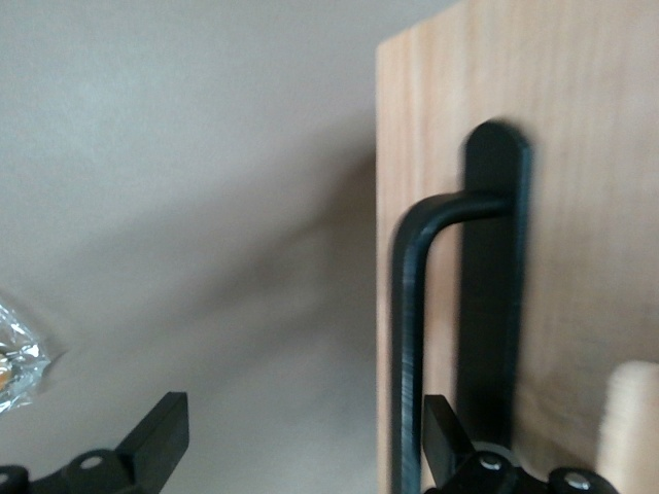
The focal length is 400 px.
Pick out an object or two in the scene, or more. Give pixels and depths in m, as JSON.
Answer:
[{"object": "wrapped bread roll", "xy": [15, 359], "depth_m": 0.293}, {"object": "black bar handle", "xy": [413, 341], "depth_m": 0.132}]

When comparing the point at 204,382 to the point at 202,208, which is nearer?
the point at 202,208

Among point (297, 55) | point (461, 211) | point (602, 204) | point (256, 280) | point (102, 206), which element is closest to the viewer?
point (602, 204)

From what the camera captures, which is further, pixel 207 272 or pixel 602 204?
pixel 207 272

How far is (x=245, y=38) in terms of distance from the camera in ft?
0.987

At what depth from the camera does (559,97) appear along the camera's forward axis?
0.111 meters

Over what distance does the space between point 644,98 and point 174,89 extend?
0.287 metres

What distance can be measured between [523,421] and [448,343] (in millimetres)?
38

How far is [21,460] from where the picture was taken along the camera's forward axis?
1.036 ft

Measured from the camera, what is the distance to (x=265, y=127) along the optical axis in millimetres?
322

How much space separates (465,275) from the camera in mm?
148

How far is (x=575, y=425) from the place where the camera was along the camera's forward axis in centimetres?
11.7

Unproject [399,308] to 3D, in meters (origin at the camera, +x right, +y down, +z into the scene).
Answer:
(0.022, 0.019, 0.133)

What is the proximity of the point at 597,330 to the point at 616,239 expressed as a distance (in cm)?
2.6

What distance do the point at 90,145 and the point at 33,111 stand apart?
0.037 m

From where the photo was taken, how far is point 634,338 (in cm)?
10.1

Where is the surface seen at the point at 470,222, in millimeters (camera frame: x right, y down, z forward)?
(50, -11, 145)

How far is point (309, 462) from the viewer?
416 millimetres
